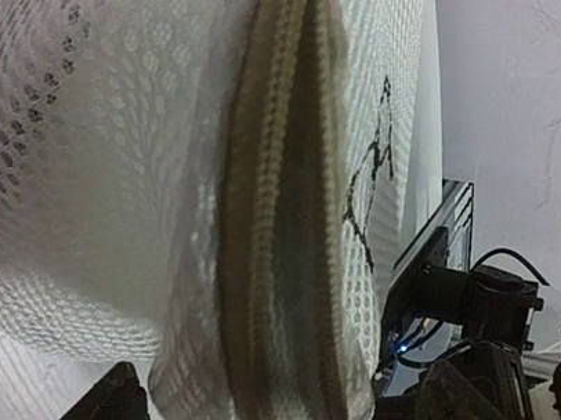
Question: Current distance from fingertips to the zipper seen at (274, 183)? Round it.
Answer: About 6 centimeters

